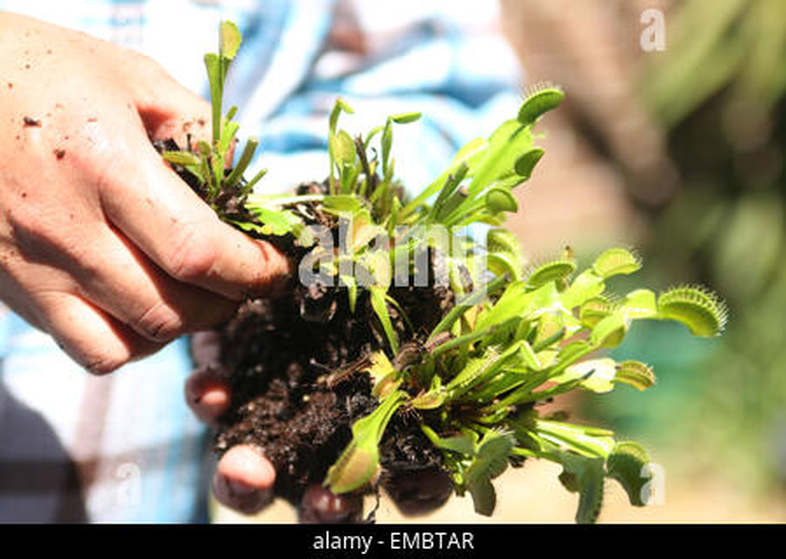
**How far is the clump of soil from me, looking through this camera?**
35.9 centimetres

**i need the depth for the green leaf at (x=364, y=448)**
29.3 centimetres

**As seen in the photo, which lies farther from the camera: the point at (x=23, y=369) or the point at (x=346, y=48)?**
The point at (x=346, y=48)

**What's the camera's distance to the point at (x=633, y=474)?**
30.4 centimetres

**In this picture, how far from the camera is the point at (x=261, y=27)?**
46.6 centimetres

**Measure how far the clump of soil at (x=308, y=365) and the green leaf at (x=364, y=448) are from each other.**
7.2 centimetres

